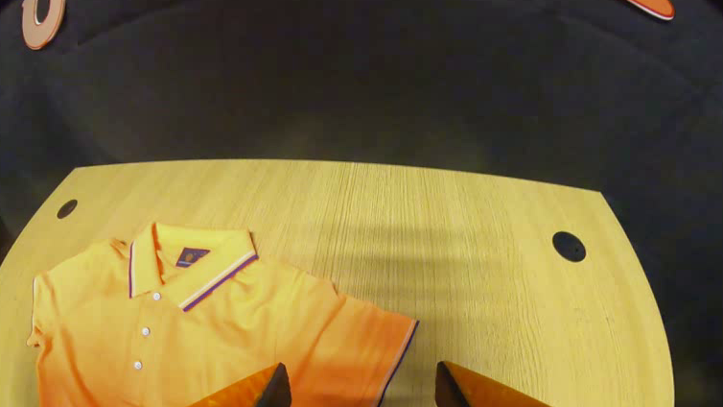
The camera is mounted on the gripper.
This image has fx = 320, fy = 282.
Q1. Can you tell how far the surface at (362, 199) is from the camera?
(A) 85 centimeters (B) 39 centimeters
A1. (B) 39 centimeters

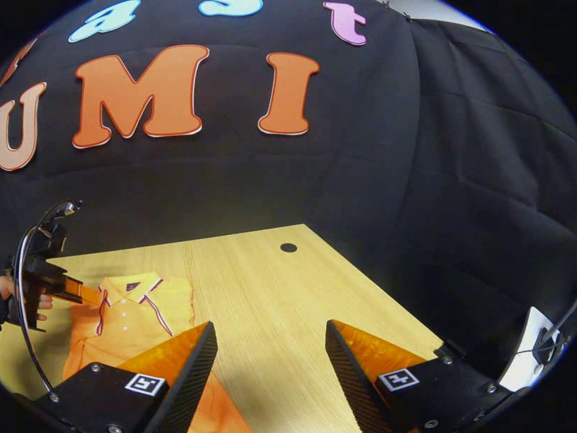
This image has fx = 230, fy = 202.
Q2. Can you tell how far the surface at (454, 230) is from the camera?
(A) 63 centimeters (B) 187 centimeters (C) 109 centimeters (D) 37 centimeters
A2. (A) 63 centimeters

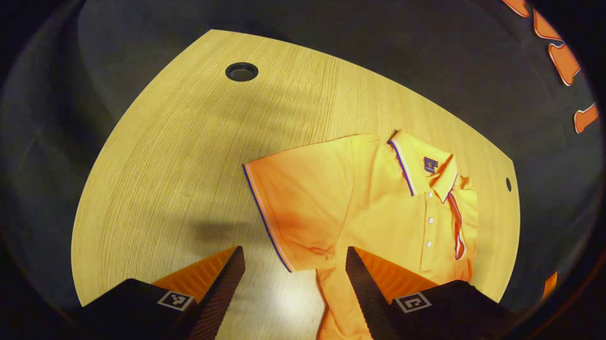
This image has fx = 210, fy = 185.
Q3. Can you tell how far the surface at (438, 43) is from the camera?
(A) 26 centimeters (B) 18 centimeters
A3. (A) 26 centimeters

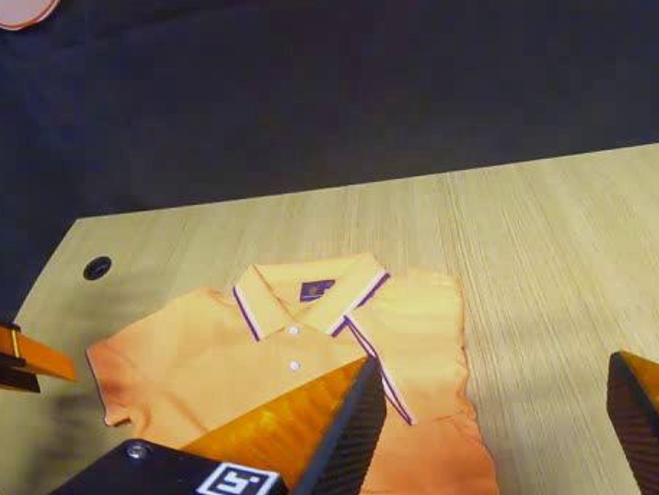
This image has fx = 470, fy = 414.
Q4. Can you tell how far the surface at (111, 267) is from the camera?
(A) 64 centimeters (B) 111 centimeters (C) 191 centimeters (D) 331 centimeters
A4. (A) 64 centimeters

